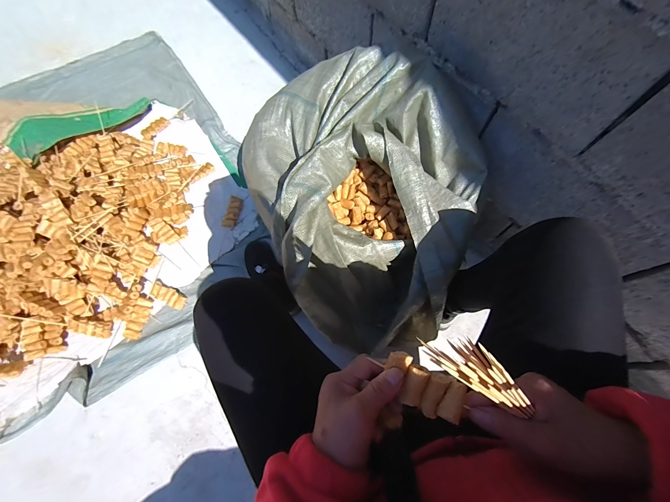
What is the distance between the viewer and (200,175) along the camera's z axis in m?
0.951

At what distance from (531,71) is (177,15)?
155.7 centimetres

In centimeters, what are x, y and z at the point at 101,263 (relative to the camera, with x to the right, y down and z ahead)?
(-65.3, 3.5, 79.8)

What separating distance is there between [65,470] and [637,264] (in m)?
1.316

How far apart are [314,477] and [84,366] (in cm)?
82.6

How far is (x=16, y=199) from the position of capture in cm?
80.2

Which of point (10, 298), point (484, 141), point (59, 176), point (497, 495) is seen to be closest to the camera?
point (497, 495)

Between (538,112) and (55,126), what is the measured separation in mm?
1359

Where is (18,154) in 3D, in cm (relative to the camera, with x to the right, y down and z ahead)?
(-96.4, -29.3, 86.9)

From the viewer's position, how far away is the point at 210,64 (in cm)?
118.6

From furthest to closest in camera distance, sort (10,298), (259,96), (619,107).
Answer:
1. (259,96)
2. (10,298)
3. (619,107)

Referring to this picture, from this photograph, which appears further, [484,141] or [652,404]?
[484,141]

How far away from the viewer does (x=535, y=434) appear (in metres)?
0.239

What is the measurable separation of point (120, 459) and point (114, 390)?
0.537 ft

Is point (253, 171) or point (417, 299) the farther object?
point (253, 171)

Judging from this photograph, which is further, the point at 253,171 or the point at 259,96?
the point at 259,96

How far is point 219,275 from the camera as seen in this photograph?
0.841m

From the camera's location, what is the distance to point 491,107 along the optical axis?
1.942ft

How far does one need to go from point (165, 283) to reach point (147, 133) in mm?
563

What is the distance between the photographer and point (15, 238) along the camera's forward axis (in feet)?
2.451

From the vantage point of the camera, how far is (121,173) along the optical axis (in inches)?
35.62

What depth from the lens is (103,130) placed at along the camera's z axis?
38.12 inches

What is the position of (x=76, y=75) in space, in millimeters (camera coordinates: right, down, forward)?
(-1063, -724, 1174)
